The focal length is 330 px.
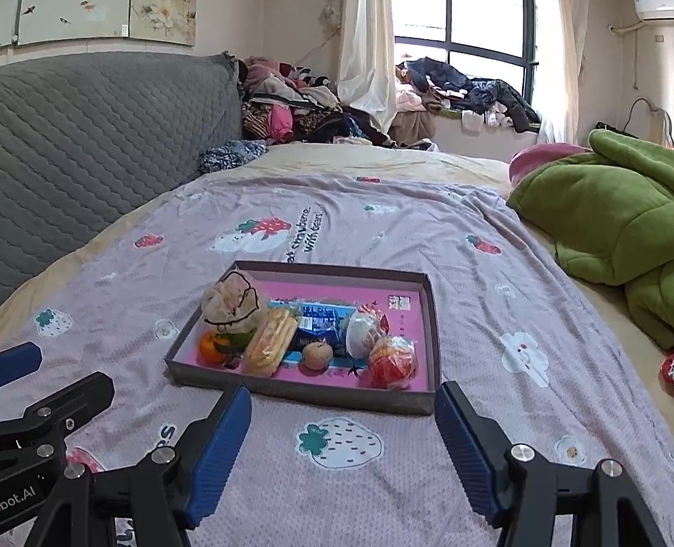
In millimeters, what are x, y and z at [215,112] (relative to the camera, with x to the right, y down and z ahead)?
(-587, -797, 1399)

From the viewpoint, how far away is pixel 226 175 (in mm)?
1160

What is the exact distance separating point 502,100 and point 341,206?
249.6cm

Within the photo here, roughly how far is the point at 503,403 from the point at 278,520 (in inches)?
9.86

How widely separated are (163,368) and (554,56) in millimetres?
3276

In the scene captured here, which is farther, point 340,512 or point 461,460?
point 340,512

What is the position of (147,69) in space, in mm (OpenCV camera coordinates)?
(-725, -806, 937)

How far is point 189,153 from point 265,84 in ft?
2.769

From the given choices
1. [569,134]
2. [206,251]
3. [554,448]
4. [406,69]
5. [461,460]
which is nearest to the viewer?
[461,460]

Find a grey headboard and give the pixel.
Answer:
(52, 141)

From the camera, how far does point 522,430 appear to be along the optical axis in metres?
0.261

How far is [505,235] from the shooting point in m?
0.644

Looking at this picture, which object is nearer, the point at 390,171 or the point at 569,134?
the point at 390,171

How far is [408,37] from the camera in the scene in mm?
2667

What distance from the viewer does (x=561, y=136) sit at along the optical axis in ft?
6.904

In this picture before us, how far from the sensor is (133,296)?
0.469m

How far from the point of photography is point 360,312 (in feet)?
1.203

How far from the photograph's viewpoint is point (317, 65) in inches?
90.78
